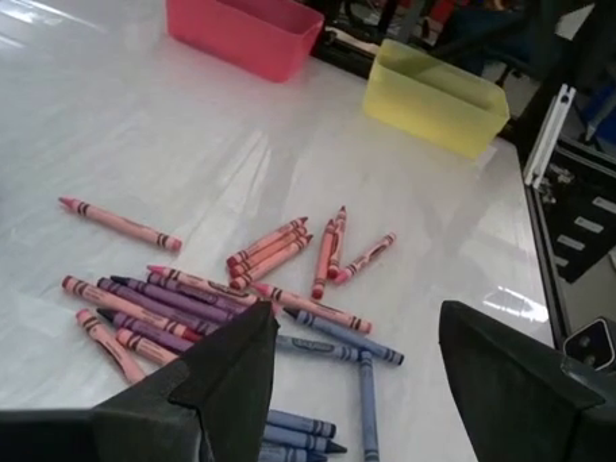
If you cut the photo vertically between the pink crayon located at <89, 211> and the blue crayon located at <303, 316>, would the blue crayon located at <303, 316> be on the right-hand piece?
Yes
A scanner reads this picture one horizontal line at a time, beginning with the top line. Which of the pink crayon located at <89, 211> or the purple crayon located at <165, 338> does it reach first?
The pink crayon
Is a left pan the correct fix for the purple crayon located at <165, 338> being off-centre?
Yes
To correct an aim that landed on the pink crayon located at <89, 211> when the blue crayon located at <303, 316> was the target, which way in the image should it move, right or left?
Right
Is the purple crayon located at <165, 338> inside a full-height crop that spans from the image's left edge to the gripper?
Yes
